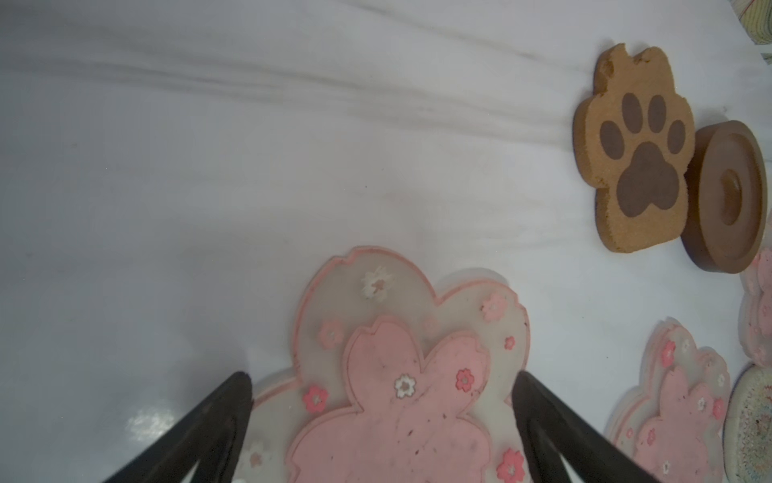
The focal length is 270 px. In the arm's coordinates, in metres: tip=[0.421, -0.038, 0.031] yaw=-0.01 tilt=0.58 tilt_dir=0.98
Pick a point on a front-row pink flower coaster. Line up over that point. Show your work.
Front-row pink flower coaster: pixel (387, 406)
Where the gripper would land: (361, 363)
Gap right in the picture ≈ 0.012 m
Gap up in the picture ≈ -0.020 m
Picture right, in the arm's axes = (cos(yaw), sin(yaw)) = (cos(-0.01), sin(-0.01)) = (1.000, -0.010)
Picture up, in the arm's axes = (-sin(yaw), cos(yaw)) = (0.010, 1.000)
Move = gap right × picture right + gap up × picture up = 0.012 × (1.000, -0.010) + (-0.020) × (0.010, 1.000) = (0.012, -0.020) m
Goal = tip + move = (0.421, -0.038) + (0.012, -0.020) = (0.433, -0.058) m
Distance to move = √(0.012² + (-0.020)²) = 0.023 m
Already lined up (within 0.02 m)? 0.023 ≥ 0.02, so no
